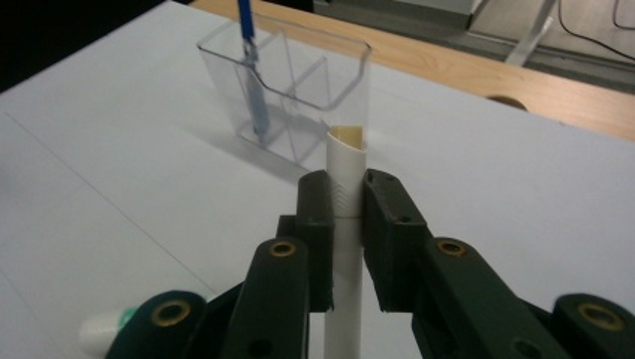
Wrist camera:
The point at column 535, row 42 is how far from the camera? Maybe 1.389 metres.
Find the real distance, not the image one, between the point at column 108, row 150 and the point at column 535, row 42. Estimated: 1.664 metres.
From the camera's point of view, is the point at column 108, row 150 or the point at column 89, row 220 farther away? It would be the point at column 108, row 150.
Assess if the point at column 250, row 165 is at a larger distance from the camera than the point at column 465, row 75. (yes/no) No.
How far into the scene is the point at column 75, row 264, counting from the camera? Roughly 0.265 metres.
